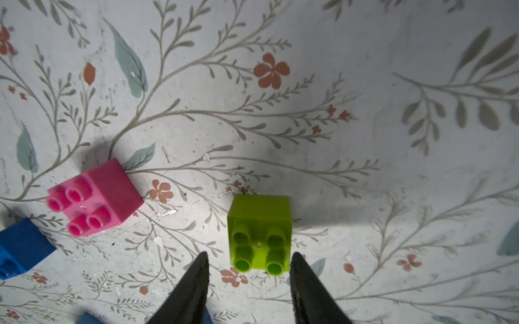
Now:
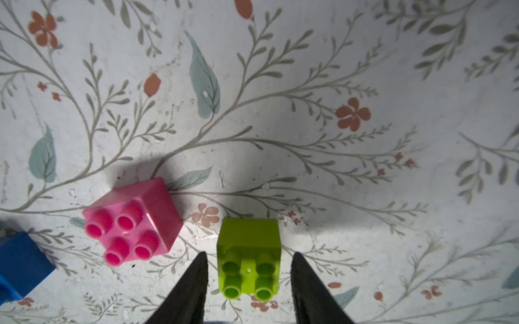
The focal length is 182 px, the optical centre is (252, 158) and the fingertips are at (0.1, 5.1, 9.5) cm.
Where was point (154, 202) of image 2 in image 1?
[102, 178]
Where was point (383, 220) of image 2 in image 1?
[332, 182]
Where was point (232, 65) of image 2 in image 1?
[148, 42]
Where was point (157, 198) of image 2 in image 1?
[106, 174]
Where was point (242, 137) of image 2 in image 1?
[173, 111]
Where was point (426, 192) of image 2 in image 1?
[373, 146]
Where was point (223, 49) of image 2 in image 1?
[137, 28]
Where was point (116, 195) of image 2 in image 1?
[76, 176]
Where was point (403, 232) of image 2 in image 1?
[358, 194]
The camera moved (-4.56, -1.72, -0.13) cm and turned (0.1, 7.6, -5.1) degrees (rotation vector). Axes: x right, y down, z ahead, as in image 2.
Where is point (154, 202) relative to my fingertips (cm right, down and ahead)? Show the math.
Same point in image 1: (102, 178)
Lens distortion: small
With the camera's turn undone = (102, 178) rotated by (-0.1, -7.6, 5.1) degrees = (55, 165)
Parallax in x = 55 - 154 = -99 px
Pixels from centre = 55 - 252 = -197 px
Depth = (focal length * move right - pixels from centre * move ahead) / parallax = (182 * (-4.56) - (-197) * (-0.13)) / (-99) = (-829.92 - 25.61) / (-99) = -855.53 / (-99) = 8.6 cm
Right of the camera: about -4.6 cm
Down from the camera: about 1.9 cm
From the fingertips = (right, down, depth) - fingertips = (-4.6, 1.9, 8.6) - (0.1, 5.1, 9.5) = (-4.7, -3.2, -0.9) cm
Between the fingers? no
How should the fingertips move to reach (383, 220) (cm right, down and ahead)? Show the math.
Same point in image 1: (332, 182)
Lens distortion: small
With the camera's turn undone = (332, 182) rotated by (-0.1, -7.6, 5.1) degrees = (302, 187)
Parallax in x = 302 - 383 = -81 px
Pixels from centre = 302 - 252 = 50 px
Depth = (focal length * move right - pixels from centre * move ahead) / parallax = (182 * (-4.56) - 50 * (-0.13)) / (-81) = (-829.92 - (-6.5)) / (-81) = -823.42 / (-81) = 10.2 cm
Right of the camera: about 7.4 cm
Down from the camera: about 3.2 cm
From the fingertips = (right, down, depth) - fingertips = (7.4, 3.2, 10.2) - (0.1, 5.1, 9.5) = (7.3, -1.9, 0.7) cm
Between the fingers? no
